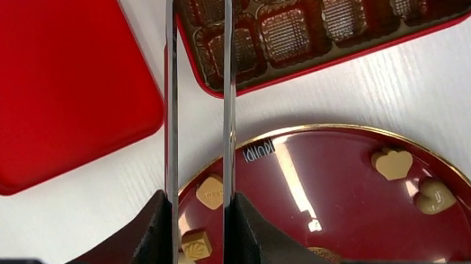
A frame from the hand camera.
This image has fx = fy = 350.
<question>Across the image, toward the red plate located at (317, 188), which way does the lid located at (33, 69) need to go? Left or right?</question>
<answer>right</answer>
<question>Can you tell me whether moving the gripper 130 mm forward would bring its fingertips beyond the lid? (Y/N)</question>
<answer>N</answer>
